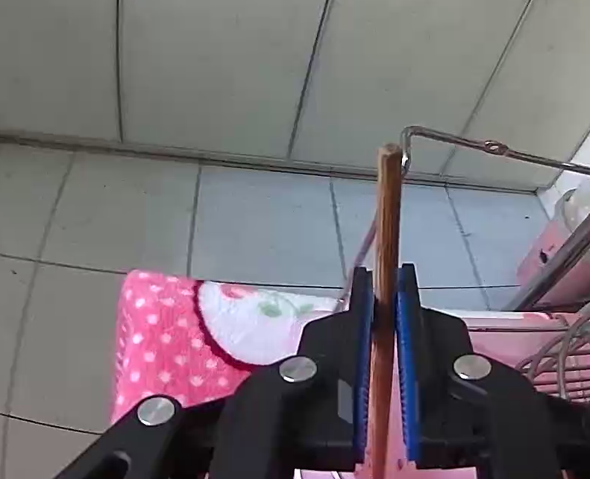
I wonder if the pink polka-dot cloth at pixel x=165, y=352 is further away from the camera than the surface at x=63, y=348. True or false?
false
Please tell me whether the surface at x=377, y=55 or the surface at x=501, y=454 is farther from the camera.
the surface at x=377, y=55
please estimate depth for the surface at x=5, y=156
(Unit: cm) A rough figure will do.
99 centimetres
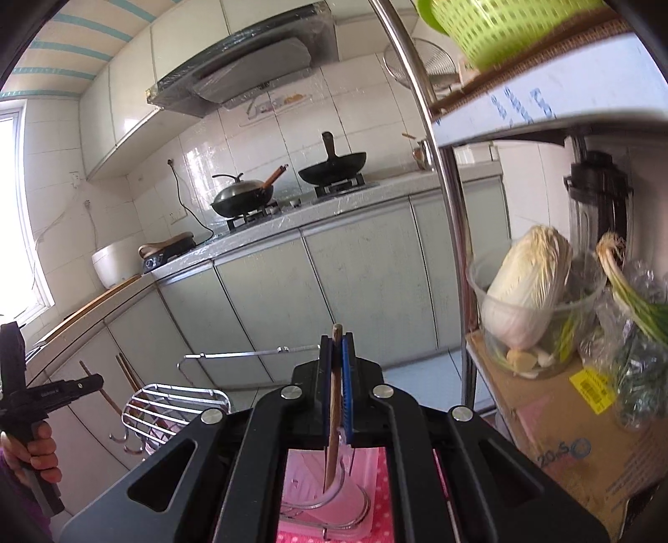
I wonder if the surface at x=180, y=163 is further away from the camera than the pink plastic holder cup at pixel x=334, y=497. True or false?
true
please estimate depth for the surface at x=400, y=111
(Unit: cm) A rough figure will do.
117 centimetres
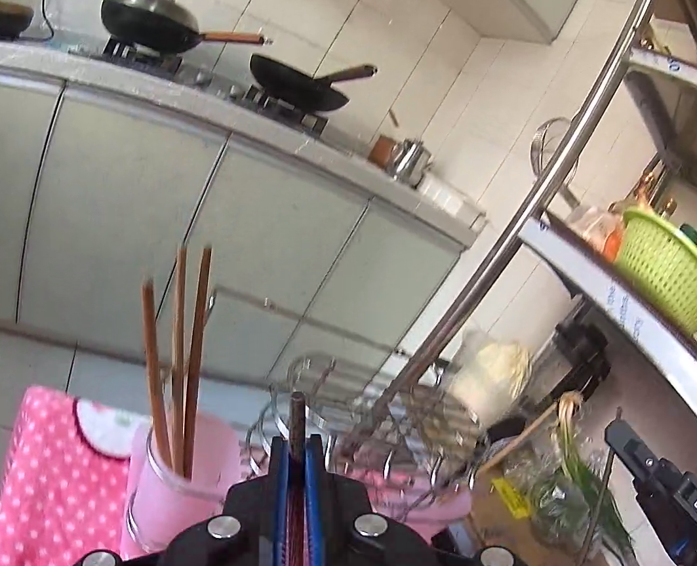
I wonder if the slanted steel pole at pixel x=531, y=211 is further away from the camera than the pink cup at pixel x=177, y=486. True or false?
true
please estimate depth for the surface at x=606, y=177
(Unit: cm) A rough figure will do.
90 centimetres
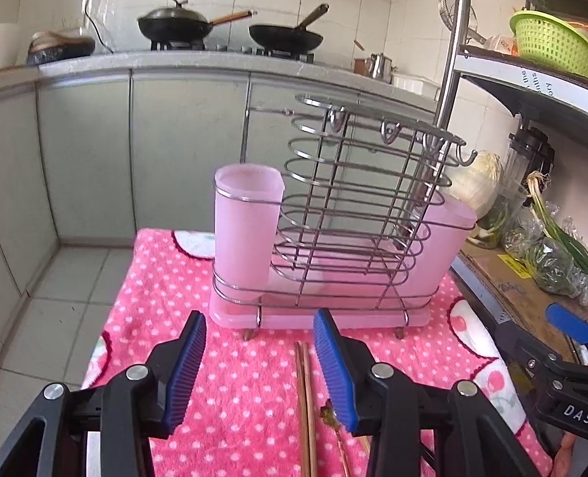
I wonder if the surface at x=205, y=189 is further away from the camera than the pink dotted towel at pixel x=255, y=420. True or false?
true
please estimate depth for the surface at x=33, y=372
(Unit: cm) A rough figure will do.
52 centimetres
